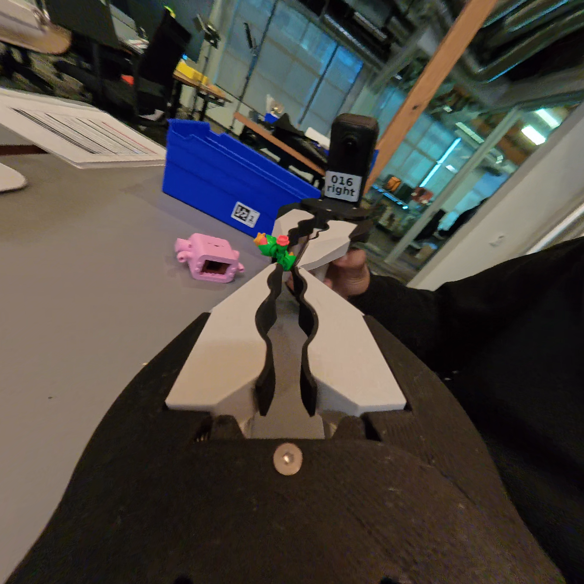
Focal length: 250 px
Along the viewing direction, how far away is the blossoms located at (272, 241)?
=> ~5.9 inches
camera to the blue bin located at (221, 186) distance pls
=> ~15.2 inches
Looking at this photo, what's the depth of pixel (147, 36)?
=> ~96.4 inches
So how far is the blue bin located at (221, 186) from the blossoms located at (272, 241)?
=> ~11.3 inches
How far is pixel (350, 224) from where the picture was taken?
=> ~9.0 inches
Pixel (142, 480) or pixel (308, 232), farther from camera?
=> pixel (308, 232)
depth of pixel (167, 298) relative to pixel (25, 465), how much more
=> ~4.7 inches
